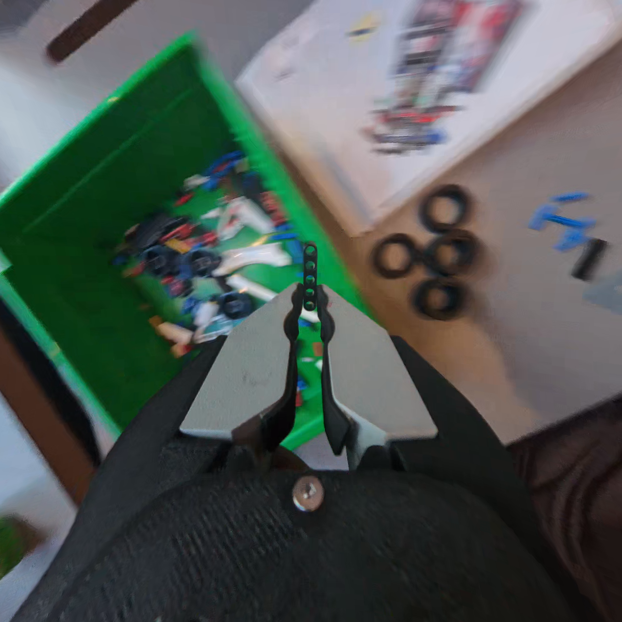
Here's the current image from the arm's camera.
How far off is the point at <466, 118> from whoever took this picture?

The camera is separated from the point at <466, 118> by 227 millimeters.

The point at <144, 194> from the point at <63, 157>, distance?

Straight-line distance, the point at <144, 194> to the point at <63, 157>: 71 millimeters.

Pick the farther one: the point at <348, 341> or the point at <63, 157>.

Of the point at <348, 341> and the point at <63, 157>, the one with the larger depth is the point at <63, 157>.

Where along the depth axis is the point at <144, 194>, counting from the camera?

By my estimate, the point at <144, 194> is 249 millimeters from the camera.

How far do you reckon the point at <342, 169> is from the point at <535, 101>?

In the real scene, the point at <342, 169> and the point at <535, 101> are separated by 163 millimeters, point to point.

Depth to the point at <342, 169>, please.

The range from the camera to the point at <342, 169> is 248 millimeters.

